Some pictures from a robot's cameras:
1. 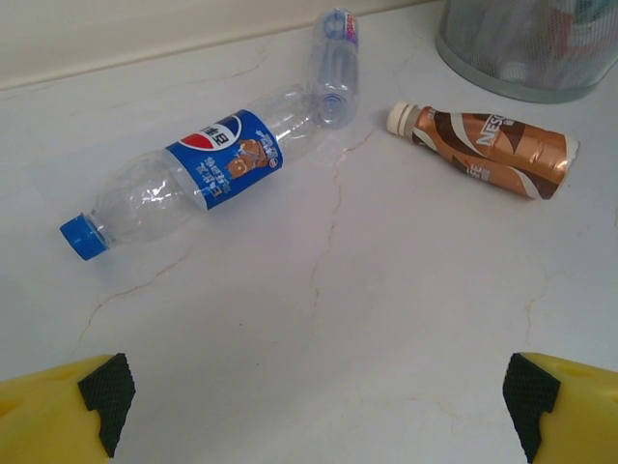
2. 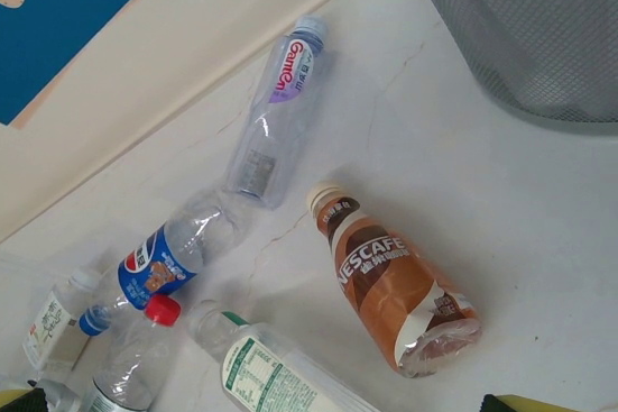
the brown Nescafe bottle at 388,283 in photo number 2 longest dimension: 6.3 inches
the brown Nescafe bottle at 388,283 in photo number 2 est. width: 2.1 inches
